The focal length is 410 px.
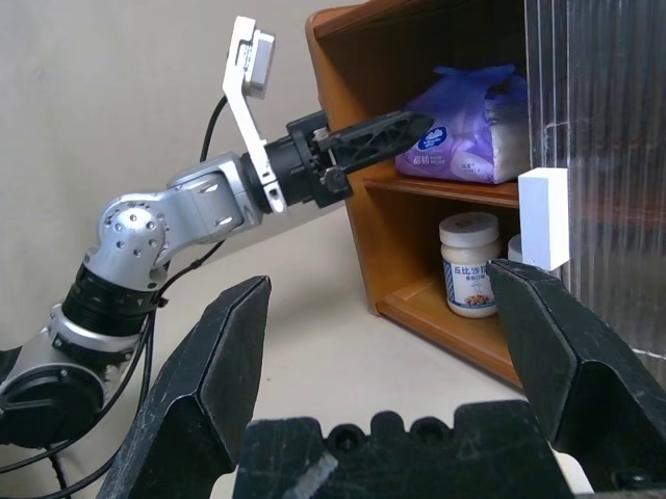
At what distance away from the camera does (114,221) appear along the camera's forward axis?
256mm

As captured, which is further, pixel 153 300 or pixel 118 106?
pixel 118 106

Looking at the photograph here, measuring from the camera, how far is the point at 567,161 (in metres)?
0.21

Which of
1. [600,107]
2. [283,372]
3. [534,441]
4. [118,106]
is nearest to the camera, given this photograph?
[534,441]

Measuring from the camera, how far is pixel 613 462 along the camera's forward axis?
0.217ft

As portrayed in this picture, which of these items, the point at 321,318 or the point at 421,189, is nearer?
the point at 421,189

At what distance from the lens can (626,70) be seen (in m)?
0.18

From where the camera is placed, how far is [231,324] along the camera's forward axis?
3.27 inches

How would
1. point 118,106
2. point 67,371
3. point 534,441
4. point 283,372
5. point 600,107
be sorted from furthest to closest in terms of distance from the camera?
point 118,106 → point 283,372 → point 67,371 → point 600,107 → point 534,441

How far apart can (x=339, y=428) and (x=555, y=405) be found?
0.133ft

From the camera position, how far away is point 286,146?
0.29 m

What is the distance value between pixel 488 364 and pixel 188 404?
12.40 inches

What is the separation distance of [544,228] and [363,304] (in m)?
0.29

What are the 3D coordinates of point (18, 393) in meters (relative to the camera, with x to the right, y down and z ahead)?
(-0.194, 0.090, 0.254)

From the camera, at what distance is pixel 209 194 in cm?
27.5

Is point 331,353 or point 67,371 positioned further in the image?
point 331,353

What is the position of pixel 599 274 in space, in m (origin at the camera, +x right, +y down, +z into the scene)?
(0.152, 0.015, 0.230)

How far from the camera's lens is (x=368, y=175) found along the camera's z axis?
39.9 cm

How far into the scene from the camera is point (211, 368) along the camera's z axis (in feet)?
0.24

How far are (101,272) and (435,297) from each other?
1.026 feet

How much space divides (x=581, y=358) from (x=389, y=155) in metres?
0.25

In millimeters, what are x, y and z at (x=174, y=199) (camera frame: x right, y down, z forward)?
(-102, -33, 270)
